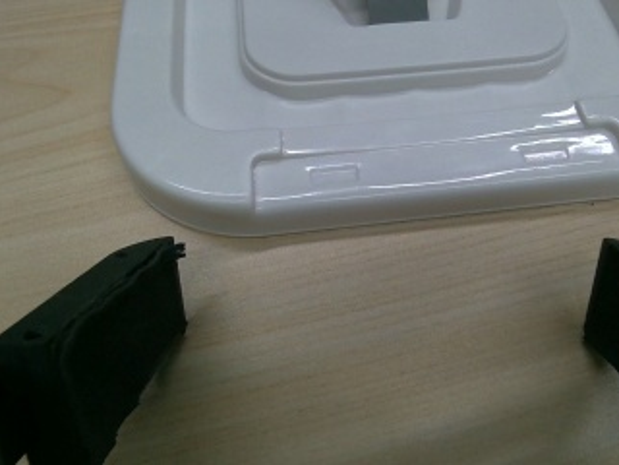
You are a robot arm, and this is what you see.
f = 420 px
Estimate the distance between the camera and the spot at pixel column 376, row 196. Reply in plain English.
It's about 3.9 inches away.
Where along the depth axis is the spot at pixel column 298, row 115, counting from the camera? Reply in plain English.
I'd say 4.6 inches.
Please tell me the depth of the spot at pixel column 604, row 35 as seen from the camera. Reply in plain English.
It's 4.8 inches away.
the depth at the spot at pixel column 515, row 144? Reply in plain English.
It's 4.0 inches away.
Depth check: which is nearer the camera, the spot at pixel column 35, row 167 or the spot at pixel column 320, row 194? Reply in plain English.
The nearer one is the spot at pixel column 320, row 194.
